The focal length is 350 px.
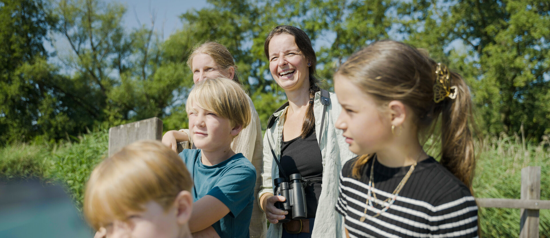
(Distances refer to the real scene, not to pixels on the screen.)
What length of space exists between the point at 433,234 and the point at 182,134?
1.62 meters

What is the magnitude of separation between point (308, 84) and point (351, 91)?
3.83 ft

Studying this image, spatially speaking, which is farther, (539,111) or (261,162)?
(539,111)

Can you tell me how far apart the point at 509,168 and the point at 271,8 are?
1644cm

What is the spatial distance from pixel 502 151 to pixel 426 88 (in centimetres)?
696

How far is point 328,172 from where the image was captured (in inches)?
80.3

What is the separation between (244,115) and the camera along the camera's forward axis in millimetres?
1802

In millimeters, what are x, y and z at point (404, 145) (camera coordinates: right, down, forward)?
(496, 102, 1321)

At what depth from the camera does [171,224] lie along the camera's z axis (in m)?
1.11

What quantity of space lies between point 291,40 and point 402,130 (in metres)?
1.26

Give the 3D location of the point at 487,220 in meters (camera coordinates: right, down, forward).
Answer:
(3.16, 1.50, 5.15)

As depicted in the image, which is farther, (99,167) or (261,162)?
(261,162)

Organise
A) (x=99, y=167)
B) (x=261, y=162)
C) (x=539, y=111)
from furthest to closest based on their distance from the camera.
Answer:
(x=539, y=111), (x=261, y=162), (x=99, y=167)

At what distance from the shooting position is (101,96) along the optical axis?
20.8 m

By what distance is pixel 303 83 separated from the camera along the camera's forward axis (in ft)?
7.86

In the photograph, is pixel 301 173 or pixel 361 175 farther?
pixel 301 173

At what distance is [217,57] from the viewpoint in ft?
8.00

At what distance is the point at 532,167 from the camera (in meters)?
4.58

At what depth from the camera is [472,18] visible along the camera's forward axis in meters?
16.5

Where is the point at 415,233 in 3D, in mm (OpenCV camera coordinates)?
(492, 400, 1208)

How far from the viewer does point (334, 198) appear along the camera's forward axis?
6.66 feet

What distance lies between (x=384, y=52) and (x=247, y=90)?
4.58ft

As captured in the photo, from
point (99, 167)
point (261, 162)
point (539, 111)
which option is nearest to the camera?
point (99, 167)
